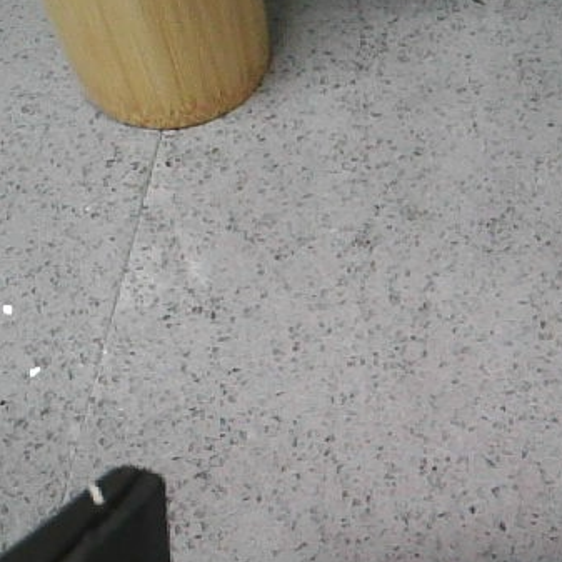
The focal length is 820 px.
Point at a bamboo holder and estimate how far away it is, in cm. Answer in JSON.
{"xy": [147, 4], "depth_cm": 27.5}
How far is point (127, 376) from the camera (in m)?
0.278
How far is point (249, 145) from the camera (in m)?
0.325
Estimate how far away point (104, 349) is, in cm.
28.2
